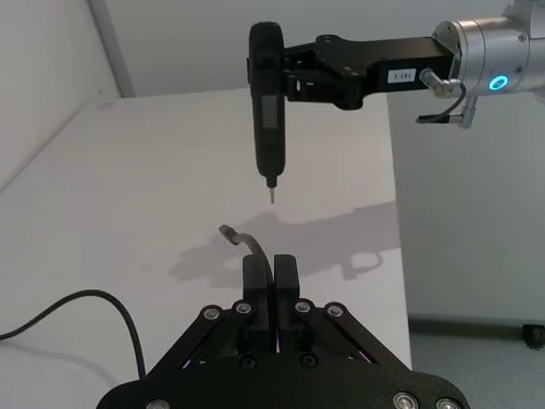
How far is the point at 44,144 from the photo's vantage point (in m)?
0.65

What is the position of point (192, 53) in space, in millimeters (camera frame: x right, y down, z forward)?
(-145, -271, 774)

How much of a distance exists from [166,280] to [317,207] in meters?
0.17

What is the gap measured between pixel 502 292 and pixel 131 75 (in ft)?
3.21

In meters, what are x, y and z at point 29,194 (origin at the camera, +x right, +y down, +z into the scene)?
(-0.315, -0.014, 0.543)

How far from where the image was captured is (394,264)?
37.9 cm

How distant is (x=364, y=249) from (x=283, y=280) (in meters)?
0.25

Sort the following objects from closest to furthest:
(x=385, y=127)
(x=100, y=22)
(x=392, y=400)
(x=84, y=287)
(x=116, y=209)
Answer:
(x=392, y=400), (x=84, y=287), (x=116, y=209), (x=385, y=127), (x=100, y=22)

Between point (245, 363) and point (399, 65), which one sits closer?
point (245, 363)

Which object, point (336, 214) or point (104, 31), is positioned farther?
point (104, 31)

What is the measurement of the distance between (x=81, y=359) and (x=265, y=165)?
22.1cm

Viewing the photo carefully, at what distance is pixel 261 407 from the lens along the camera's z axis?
0.10m

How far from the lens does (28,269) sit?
0.43 meters

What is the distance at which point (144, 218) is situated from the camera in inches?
18.71

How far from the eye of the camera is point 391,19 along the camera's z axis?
690mm

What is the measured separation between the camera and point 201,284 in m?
0.39

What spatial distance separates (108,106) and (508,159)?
0.73m

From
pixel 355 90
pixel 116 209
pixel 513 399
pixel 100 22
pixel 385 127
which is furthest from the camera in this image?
pixel 513 399

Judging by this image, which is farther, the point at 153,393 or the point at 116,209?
the point at 116,209

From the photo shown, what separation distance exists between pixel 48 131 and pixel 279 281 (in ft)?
2.05

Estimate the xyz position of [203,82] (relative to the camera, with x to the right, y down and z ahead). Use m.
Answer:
(-0.128, -0.228, 0.804)

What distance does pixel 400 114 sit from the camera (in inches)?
31.33

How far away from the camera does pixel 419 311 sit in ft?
3.79
